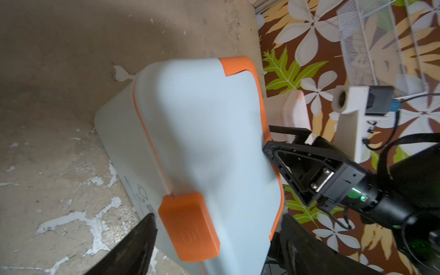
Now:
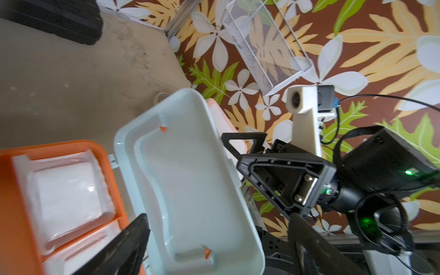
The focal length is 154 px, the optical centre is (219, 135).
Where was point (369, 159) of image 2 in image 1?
moved
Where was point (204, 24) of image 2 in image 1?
[300, 10]
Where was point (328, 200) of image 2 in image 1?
moved
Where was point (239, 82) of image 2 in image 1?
[319, 83]
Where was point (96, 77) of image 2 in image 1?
[204, 33]
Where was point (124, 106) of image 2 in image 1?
hidden
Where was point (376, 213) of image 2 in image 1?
moved
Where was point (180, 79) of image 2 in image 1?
[257, 61]
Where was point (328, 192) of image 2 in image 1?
moved
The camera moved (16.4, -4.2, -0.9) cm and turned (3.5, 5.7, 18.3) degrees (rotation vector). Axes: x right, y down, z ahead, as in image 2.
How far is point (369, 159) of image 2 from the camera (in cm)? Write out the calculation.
Match in image 1: it moved, so can't triangulate
Depth ≈ 18.3 cm
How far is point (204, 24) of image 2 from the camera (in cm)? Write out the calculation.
Match in image 1: (300, 10)
Lens distortion: small, but non-square pixels can throw off triangulation
Depth ≈ 64.6 cm
